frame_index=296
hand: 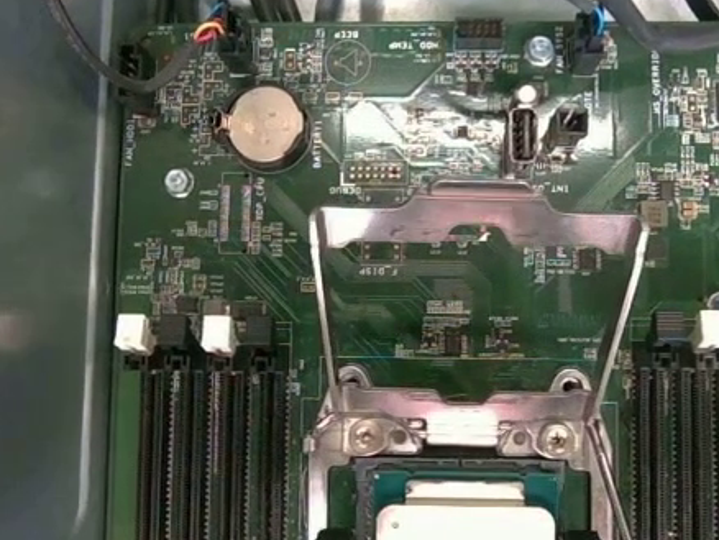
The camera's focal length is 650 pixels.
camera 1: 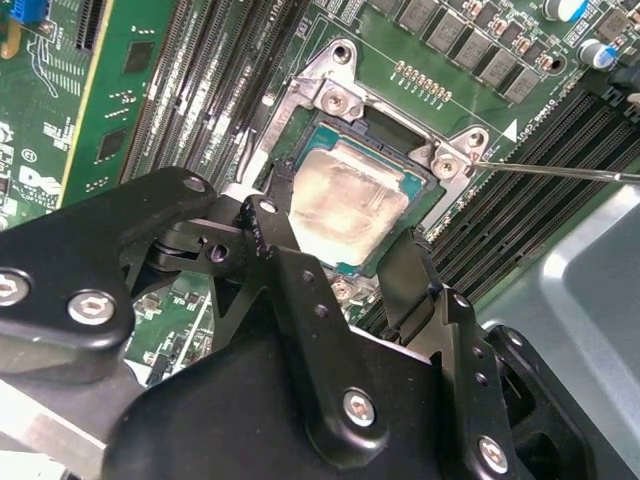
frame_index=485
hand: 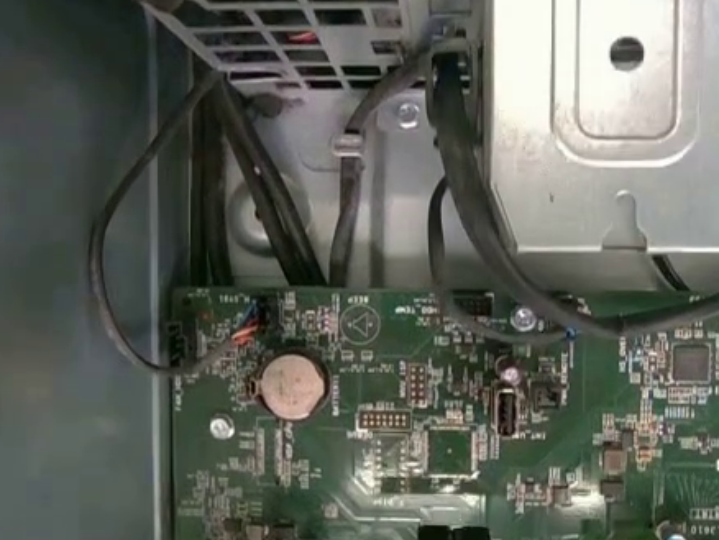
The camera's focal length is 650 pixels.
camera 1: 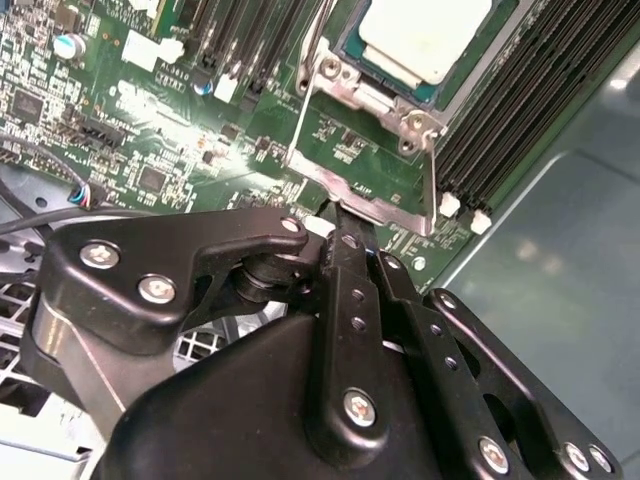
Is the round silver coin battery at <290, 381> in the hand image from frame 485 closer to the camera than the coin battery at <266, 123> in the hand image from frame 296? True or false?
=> false
